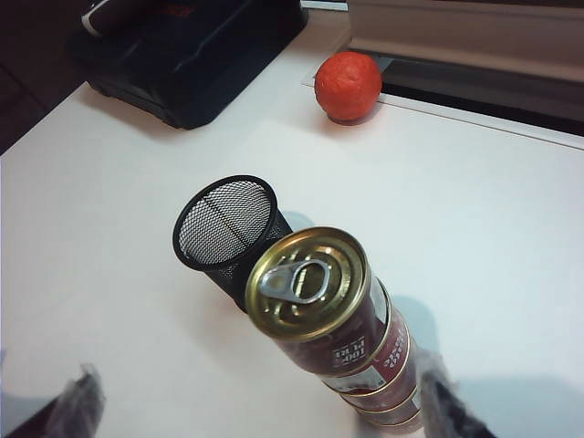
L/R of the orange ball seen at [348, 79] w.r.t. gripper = right
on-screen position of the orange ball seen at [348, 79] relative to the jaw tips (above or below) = above
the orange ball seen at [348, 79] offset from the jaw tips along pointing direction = 39 cm
